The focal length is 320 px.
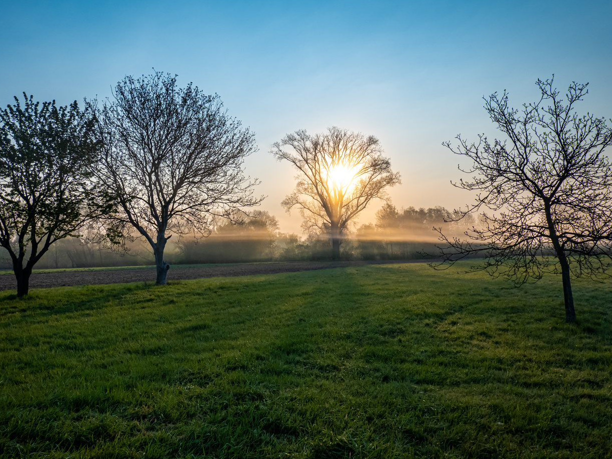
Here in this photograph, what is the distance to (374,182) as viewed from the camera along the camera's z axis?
4074 centimetres

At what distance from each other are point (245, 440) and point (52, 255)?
223 ft

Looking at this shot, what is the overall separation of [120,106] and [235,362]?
15.9 meters

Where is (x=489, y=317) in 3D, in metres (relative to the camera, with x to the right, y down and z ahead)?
(5.32, 2.60, 10.29)

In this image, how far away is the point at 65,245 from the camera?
182ft

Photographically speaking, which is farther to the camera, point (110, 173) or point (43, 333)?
point (110, 173)

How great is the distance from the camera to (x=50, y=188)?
40.0 ft

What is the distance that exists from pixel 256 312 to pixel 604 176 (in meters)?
9.97

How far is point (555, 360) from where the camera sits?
7008 mm

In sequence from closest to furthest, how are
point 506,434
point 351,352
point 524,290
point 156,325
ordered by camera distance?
point 506,434
point 351,352
point 156,325
point 524,290

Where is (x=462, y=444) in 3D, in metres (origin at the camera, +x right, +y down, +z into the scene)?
(1.68, 2.36, 3.81)

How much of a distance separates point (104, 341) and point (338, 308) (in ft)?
23.6

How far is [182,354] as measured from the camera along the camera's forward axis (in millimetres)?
6287

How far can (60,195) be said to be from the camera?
486 inches

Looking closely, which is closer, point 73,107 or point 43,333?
point 43,333

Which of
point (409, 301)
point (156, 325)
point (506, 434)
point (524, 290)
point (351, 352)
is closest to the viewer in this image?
point (506, 434)

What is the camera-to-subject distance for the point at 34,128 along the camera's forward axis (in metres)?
12.0

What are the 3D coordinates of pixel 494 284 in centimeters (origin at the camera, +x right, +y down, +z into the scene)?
(902, 267, 1704)

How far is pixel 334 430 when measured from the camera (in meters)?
3.88

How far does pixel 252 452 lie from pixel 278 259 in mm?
45909

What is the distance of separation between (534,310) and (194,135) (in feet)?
54.1

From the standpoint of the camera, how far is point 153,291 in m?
14.2

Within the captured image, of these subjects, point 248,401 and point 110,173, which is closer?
point 248,401
